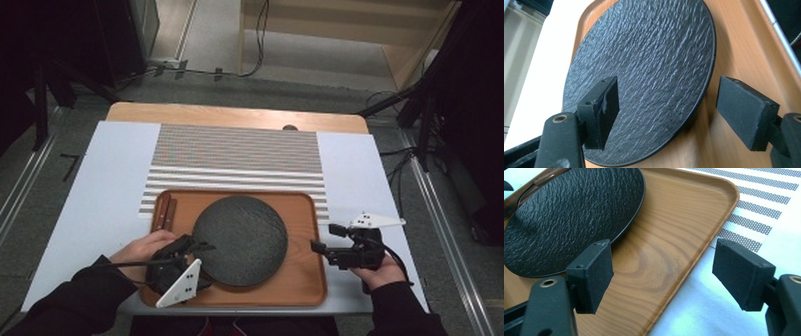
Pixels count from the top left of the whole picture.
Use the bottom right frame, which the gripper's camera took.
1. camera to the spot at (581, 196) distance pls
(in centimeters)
23.1 cm
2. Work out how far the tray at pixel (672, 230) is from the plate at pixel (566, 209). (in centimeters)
16.4 cm
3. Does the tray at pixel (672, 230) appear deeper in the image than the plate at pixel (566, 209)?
No
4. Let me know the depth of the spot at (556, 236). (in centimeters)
19.9 cm
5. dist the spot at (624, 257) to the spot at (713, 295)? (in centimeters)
9.5 cm
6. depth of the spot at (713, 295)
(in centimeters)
12.7 cm
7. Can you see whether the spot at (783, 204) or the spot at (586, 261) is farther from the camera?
The spot at (783, 204)
